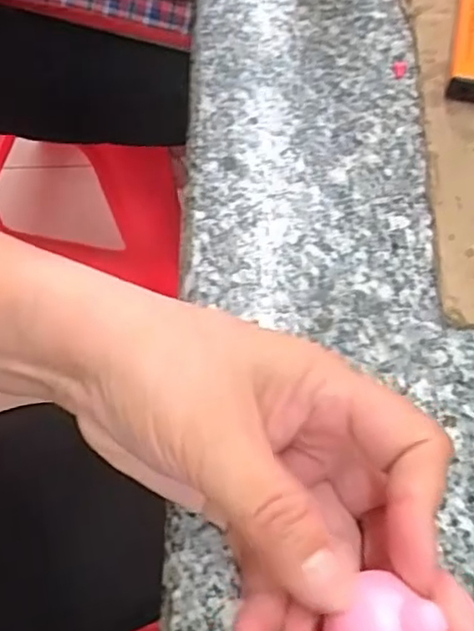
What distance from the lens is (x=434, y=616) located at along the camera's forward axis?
15.0cm

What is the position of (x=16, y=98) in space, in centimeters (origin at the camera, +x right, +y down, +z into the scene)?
(-18.3, -18.0, 50.3)

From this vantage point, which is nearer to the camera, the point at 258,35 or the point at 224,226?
the point at 224,226

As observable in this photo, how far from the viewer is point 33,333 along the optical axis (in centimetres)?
20.1

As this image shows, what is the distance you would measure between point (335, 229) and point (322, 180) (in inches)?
0.99

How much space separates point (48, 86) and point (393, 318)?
0.380 meters

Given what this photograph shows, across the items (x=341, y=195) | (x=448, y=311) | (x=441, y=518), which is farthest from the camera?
(x=341, y=195)

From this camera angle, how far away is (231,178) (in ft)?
0.902

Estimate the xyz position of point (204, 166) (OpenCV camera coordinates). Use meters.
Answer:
(-0.015, -0.067, 0.277)

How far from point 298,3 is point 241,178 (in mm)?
111

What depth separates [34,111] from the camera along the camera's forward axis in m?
0.524

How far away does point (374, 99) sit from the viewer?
29.1 centimetres

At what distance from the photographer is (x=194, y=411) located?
17.0cm

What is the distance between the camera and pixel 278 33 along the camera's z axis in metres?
0.307

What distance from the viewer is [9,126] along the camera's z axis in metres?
0.555

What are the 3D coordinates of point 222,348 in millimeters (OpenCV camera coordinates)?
(-4, 10, 179)

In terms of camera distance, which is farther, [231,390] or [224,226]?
[224,226]

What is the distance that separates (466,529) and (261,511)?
3.76 inches

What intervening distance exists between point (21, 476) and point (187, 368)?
9.81 inches

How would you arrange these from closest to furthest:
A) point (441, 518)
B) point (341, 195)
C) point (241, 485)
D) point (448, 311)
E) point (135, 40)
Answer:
point (241, 485)
point (441, 518)
point (448, 311)
point (341, 195)
point (135, 40)

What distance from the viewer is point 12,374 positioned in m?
0.215

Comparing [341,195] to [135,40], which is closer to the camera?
[341,195]
